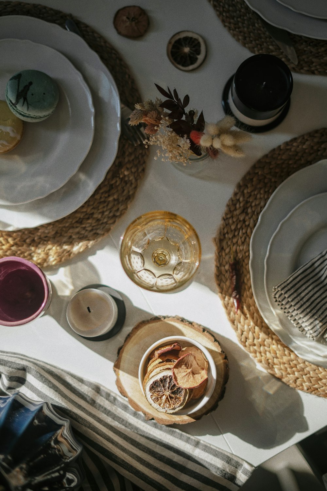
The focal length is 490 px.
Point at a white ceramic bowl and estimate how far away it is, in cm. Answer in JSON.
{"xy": [183, 343], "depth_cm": 61.2}
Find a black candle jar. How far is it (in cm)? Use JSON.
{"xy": [259, 93], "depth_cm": 57.4}
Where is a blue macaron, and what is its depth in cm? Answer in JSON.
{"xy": [32, 95], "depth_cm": 57.0}
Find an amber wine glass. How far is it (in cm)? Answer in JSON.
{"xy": [160, 251], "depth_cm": 63.0}
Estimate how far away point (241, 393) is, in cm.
63.4
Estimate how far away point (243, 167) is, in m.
0.64
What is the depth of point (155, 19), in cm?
64.4
